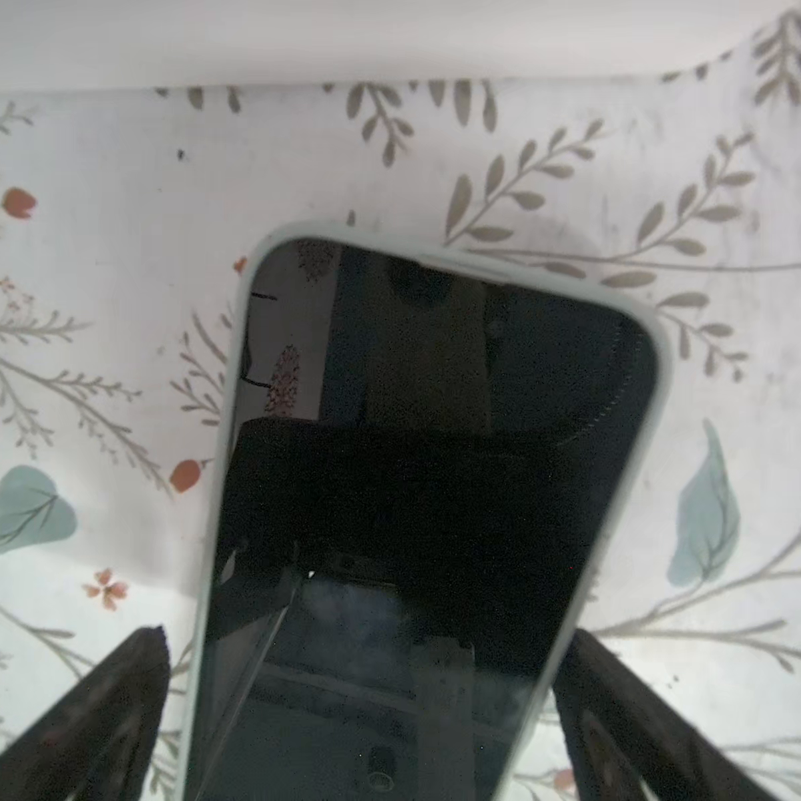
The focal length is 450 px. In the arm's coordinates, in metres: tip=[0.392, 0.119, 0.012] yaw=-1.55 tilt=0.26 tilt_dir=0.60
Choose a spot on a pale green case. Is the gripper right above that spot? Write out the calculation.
Pale green case: pixel (653, 408)
Spot straight below the gripper: (362, 618)
Offset right in the picture ~ 0.053 m
Offset up in the picture ~ 0.051 m
Picture right, in the arm's axes = (cos(yaw), sin(yaw)) = (cos(-1.55), sin(-1.55)) = (0.021, -1.000)
Picture up, in the arm's axes = (-sin(yaw), cos(yaw)) = (1.000, 0.021)
Move = offset right * picture right + offset up * picture up = 0.053 * (0.021, -1.000) + 0.051 * (1.000, 0.021) = (0.052, -0.052) m
New position = tip + move = (0.392, 0.119) + (0.052, -0.052) = (0.444, 0.067) m
Distance to move = sqrt(0.052**2 + (-0.052)**2) = 0.074 m
Lined up (within 0.02 m)? 0.074 >= 0.02, so no
